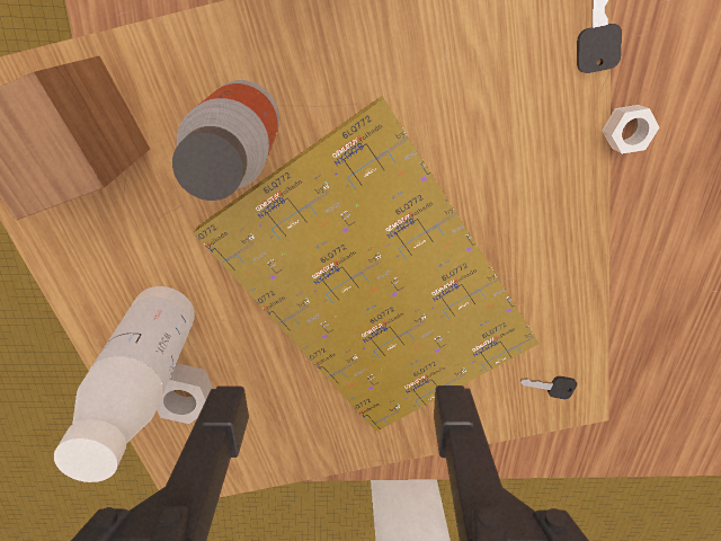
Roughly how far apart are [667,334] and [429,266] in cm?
21.1

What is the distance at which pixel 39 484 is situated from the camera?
1.315 meters

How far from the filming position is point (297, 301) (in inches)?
14.56

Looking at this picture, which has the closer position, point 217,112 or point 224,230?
point 217,112

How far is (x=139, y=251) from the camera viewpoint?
359mm

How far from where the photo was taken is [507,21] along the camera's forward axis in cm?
30.4

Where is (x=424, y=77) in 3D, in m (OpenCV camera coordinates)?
(0.038, -0.117, 0.316)

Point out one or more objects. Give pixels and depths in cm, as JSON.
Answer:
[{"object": "key", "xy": [598, 42], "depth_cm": 30.8}, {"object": "bottle", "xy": [225, 140], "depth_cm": 22.0}, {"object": "book", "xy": [370, 269], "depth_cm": 36.1}, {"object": "nut", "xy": [639, 135], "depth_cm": 33.2}, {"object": "block", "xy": [63, 135], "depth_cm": 24.7}]

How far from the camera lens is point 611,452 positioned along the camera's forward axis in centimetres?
47.5

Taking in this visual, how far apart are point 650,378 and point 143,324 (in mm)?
398

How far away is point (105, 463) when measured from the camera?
26.1 cm

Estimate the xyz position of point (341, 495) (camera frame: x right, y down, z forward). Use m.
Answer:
(-0.049, 0.598, 1.391)

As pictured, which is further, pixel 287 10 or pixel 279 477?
pixel 279 477

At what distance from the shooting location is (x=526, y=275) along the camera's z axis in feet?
1.257

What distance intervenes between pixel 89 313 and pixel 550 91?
349 millimetres

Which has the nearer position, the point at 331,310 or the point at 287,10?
the point at 287,10

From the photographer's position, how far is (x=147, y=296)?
0.359 meters

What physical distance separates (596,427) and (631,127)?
0.861 ft
